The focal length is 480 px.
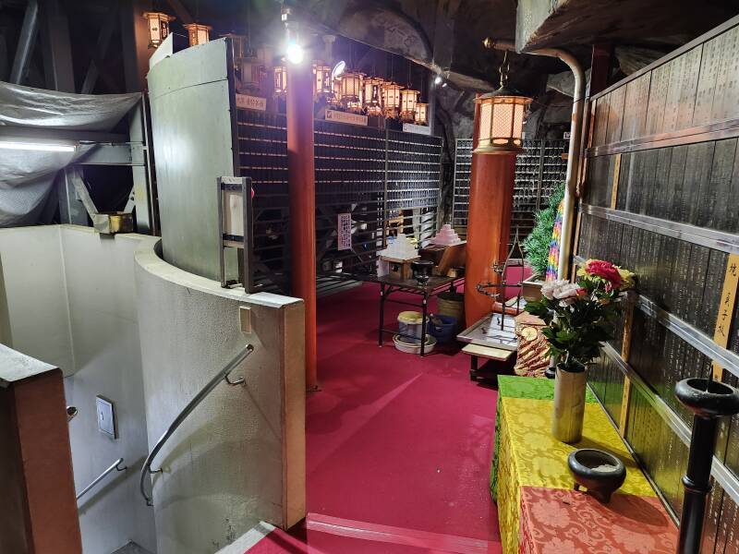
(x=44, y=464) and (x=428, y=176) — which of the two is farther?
(x=428, y=176)

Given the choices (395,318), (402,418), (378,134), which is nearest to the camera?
(402,418)

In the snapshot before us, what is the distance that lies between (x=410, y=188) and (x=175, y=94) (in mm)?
7677

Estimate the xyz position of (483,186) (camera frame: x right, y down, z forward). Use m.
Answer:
(1.60, -1.28, 6.74)

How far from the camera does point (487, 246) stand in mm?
6828

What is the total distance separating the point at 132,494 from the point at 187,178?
4.57 m

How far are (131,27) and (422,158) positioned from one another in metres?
6.78

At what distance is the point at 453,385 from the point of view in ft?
18.5

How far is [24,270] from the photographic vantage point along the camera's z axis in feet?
21.5

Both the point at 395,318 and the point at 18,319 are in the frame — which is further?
the point at 395,318

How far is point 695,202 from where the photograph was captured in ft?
6.22

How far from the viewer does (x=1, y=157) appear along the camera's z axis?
6113 mm

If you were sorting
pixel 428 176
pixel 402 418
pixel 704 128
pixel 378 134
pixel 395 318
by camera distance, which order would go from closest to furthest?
pixel 704 128
pixel 402 418
pixel 395 318
pixel 378 134
pixel 428 176

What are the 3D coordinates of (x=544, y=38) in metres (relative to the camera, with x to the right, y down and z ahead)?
(1.06, -1.45, 2.92)

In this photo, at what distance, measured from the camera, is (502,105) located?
13.7 feet

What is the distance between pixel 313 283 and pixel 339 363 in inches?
55.3

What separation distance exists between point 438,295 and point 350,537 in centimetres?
498

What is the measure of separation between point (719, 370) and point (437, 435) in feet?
10.5

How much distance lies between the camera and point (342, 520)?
339 cm

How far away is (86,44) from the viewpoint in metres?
8.40

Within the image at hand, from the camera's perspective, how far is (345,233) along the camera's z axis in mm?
8398

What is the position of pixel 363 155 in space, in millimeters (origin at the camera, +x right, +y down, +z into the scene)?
(-117, -2365, 9359)

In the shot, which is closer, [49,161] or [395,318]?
[49,161]
